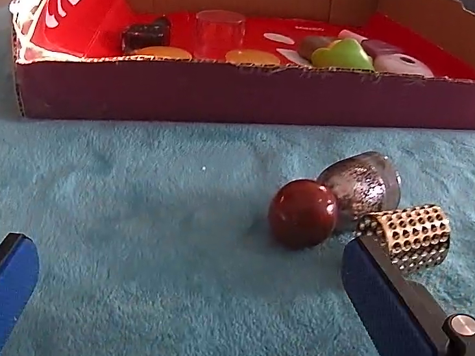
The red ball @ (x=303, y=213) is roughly 3cm across.
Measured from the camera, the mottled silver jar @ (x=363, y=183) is 15cm away.
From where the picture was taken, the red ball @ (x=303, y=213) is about 14cm away.
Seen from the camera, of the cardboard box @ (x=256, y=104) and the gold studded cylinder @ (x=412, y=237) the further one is the cardboard box.
